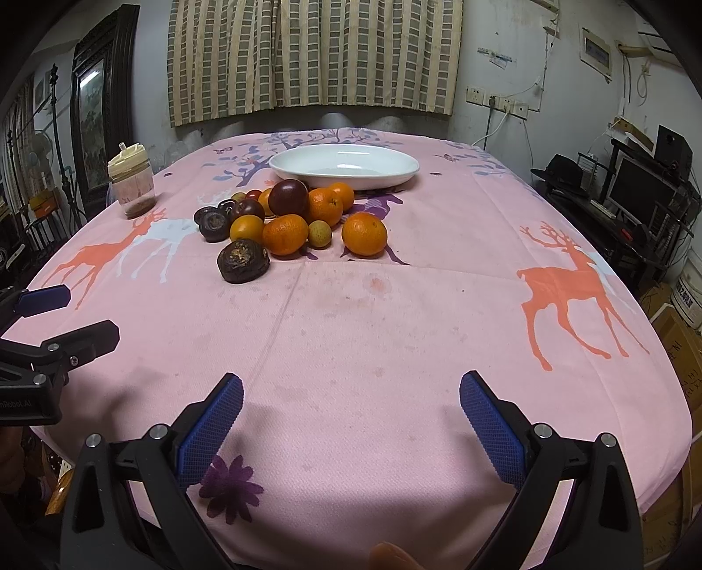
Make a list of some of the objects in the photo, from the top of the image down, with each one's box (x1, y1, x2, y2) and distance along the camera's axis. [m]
- white oval plate: [269, 144, 420, 191]; 0.463 m
- black hat: [531, 154, 588, 196]; 0.869 m
- orange fruit: [328, 182, 355, 212]; 0.303 m
- orange fruit: [308, 188, 344, 227]; 0.266 m
- orange fruit: [341, 212, 388, 256]; 0.236 m
- orange fruit: [262, 214, 308, 256]; 0.228 m
- orange fruit: [230, 214, 264, 244]; 0.237 m

